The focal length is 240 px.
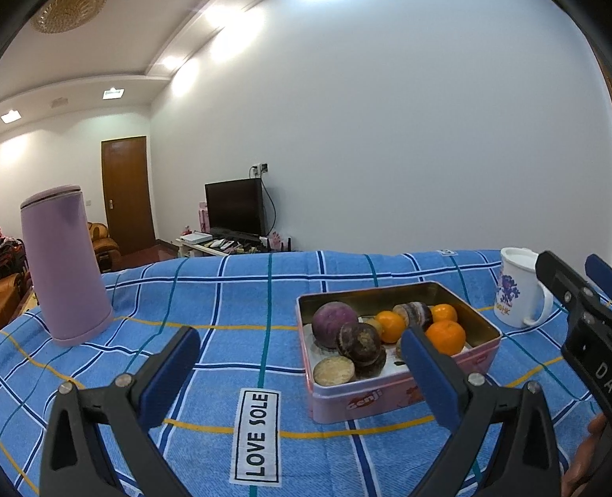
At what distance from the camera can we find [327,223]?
1573 mm

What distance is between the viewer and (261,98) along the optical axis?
1.667m

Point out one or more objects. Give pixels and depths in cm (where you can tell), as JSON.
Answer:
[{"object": "TV", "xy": [235, 207], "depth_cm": 191.7}, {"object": "lid", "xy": [52, 195]}, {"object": "round purple fruit", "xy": [333, 319], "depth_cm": 24.3}, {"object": "pink tin box", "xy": [401, 396], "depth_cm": 16.2}, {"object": "tall lilac flask", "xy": [65, 266]}]

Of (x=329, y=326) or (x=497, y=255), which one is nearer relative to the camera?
(x=329, y=326)

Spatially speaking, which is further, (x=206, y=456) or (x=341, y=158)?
(x=341, y=158)

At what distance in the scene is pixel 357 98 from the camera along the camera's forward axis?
4.017 feet

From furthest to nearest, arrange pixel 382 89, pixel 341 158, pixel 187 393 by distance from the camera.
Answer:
pixel 341 158 > pixel 382 89 > pixel 187 393

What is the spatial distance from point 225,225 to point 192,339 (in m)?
2.096

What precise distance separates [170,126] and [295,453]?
3.834m

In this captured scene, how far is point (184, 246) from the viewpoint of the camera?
228.1 cm

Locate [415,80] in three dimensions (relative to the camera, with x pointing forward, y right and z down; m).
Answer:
(0.979, 0.598, -0.920)

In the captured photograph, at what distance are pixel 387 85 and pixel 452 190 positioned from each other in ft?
2.265

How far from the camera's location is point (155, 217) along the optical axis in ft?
12.393

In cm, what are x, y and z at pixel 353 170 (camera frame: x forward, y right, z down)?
(137.0, 28.6, -46.4)

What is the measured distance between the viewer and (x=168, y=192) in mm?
3168

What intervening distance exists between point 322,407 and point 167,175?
3784 millimetres

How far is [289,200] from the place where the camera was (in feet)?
5.657

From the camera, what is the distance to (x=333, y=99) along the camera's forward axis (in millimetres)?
1317
